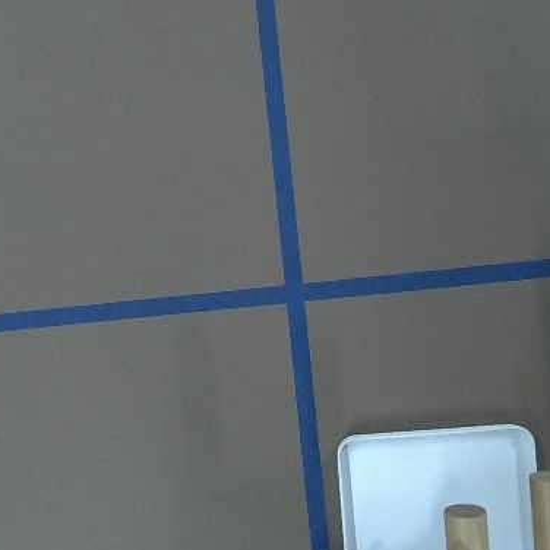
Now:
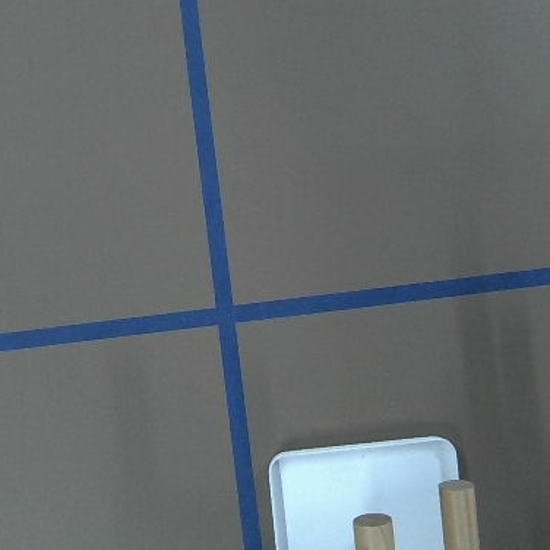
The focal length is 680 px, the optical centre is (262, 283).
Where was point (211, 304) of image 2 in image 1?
[280, 282]
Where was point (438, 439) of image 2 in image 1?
[515, 427]
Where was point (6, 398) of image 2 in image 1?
[71, 373]
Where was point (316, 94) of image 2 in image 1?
[394, 63]
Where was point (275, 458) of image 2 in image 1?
[344, 441]
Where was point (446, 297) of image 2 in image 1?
[527, 279]
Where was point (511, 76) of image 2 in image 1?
out of view
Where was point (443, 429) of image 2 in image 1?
[521, 417]
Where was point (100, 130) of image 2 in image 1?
[168, 101]
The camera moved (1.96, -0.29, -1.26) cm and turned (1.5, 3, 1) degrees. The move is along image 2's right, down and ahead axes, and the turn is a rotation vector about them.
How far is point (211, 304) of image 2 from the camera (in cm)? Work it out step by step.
Same point in image 1: (280, 282)
Lens distortion: small
With the camera's turn undone = (280, 282) rotated by (-1.5, -3, -1) degrees = (245, 300)
Shift in x = 245 - 211 = 34 px
Pixels from centre = 245 - 262 = -17 px
Depth = (focal length * move right - pixels from centre * move ahead) / shift = (680 * 1.96 - (-17) * (-1.26)) / 34 = (1332.8 - 21.42) / 34 = 1311.38 / 34 = 38.6 cm
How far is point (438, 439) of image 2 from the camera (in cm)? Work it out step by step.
Same point in image 1: (515, 427)
Lens distortion: small
With the camera's turn undone = (515, 427) rotated by (-1.5, -3, -1) degrees = (479, 439)
Shift in x = 479 - 438 = 41 px
Pixels from centre = 479 - 262 = 217 px
Depth = (focal length * move right - pixels from centre * move ahead) / shift = (680 * 1.96 - 217 * (-1.26)) / 41 = (1332.8 - (-273.42)) / 41 = 1606.22 / 41 = 39.2 cm
